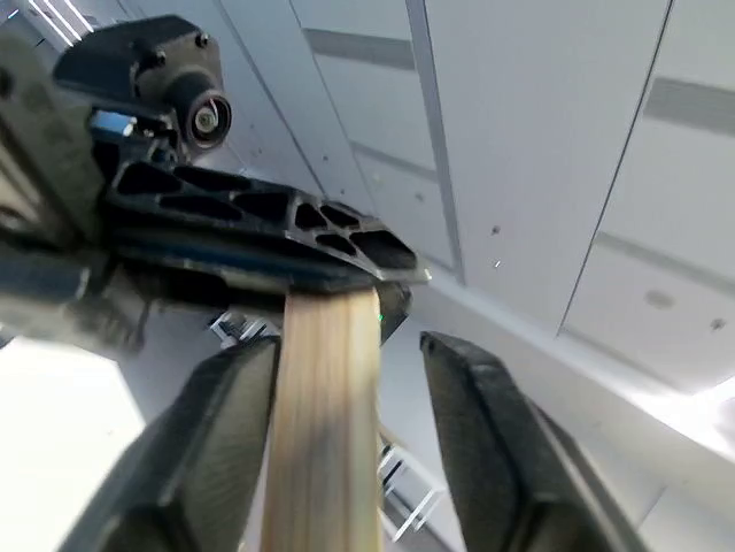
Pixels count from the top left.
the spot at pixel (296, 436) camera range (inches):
3.4
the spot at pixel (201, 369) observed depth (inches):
2.9
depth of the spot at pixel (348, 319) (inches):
3.9
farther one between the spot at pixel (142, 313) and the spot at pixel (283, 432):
spot at pixel (142, 313)
